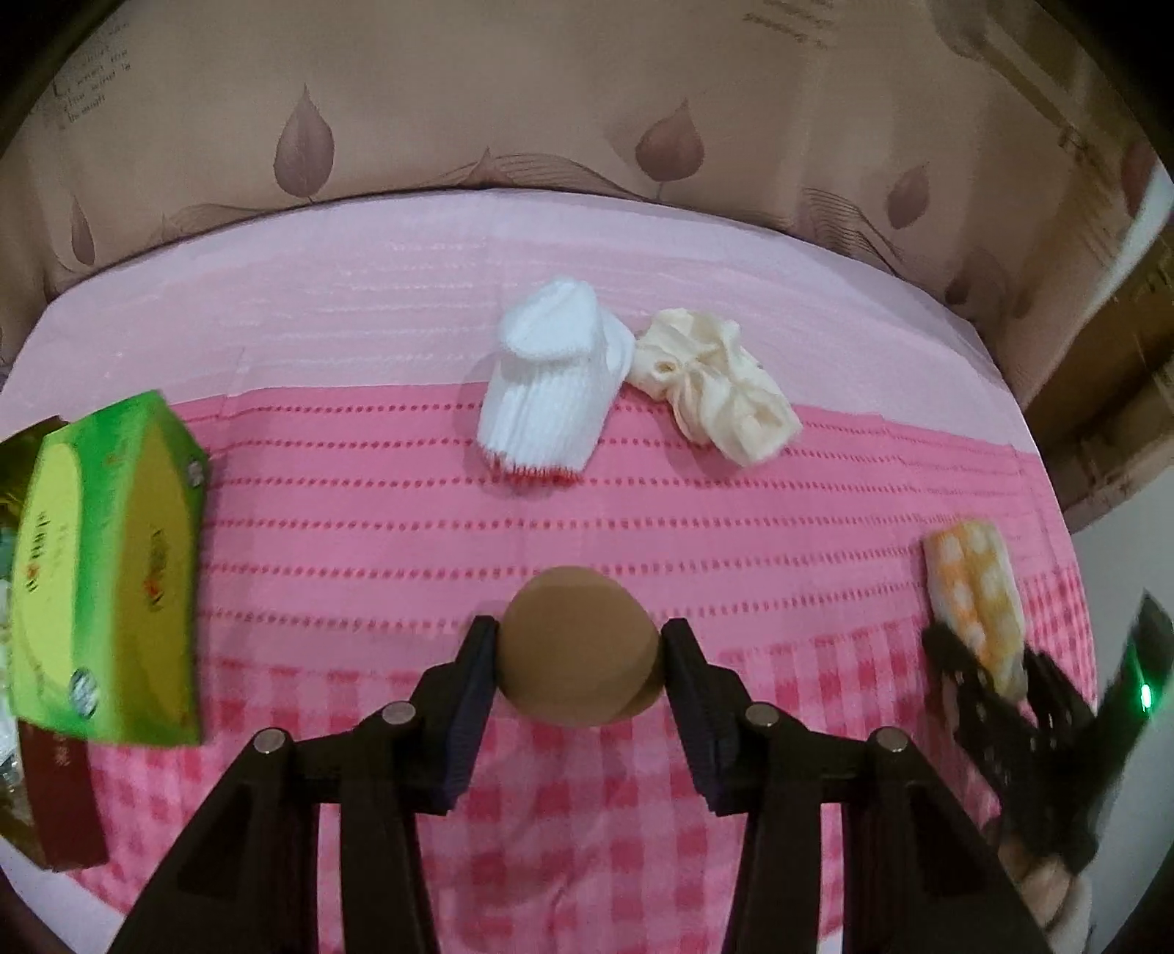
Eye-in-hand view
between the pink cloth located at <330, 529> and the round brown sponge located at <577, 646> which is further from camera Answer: The pink cloth
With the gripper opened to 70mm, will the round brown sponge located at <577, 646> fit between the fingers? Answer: Yes
